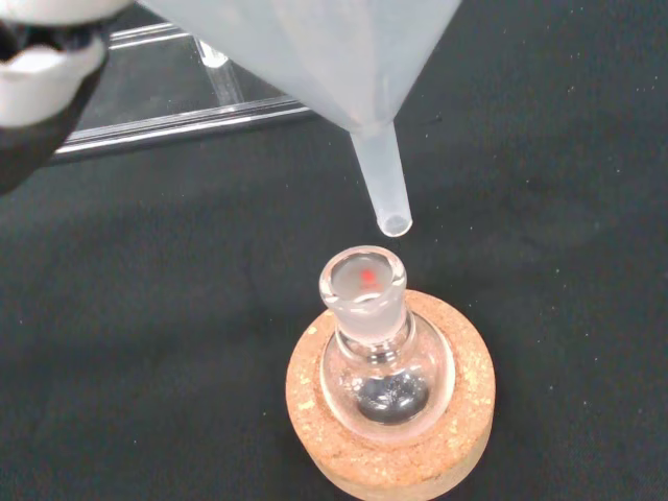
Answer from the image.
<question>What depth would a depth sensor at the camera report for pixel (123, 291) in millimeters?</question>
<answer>It's about 315 mm away.</answer>
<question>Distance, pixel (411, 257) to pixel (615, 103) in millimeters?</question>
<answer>141 mm or so.</answer>
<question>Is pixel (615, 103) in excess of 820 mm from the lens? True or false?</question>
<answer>False</answer>
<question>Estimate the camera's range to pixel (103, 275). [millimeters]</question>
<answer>322 mm from the camera.</answer>
